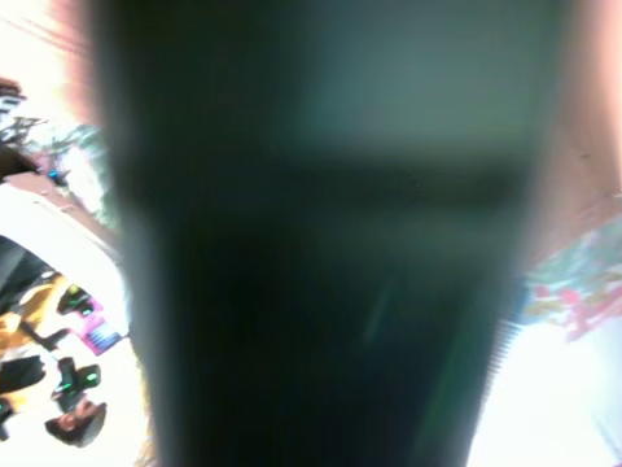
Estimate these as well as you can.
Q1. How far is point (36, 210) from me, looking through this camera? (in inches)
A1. 16.0in

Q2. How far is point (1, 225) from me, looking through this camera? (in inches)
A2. 16.1in

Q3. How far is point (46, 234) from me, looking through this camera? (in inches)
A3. 16.1in

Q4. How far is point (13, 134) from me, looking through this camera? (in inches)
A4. 21.3in

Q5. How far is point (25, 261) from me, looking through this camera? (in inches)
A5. 18.2in

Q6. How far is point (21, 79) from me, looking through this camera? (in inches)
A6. 20.9in

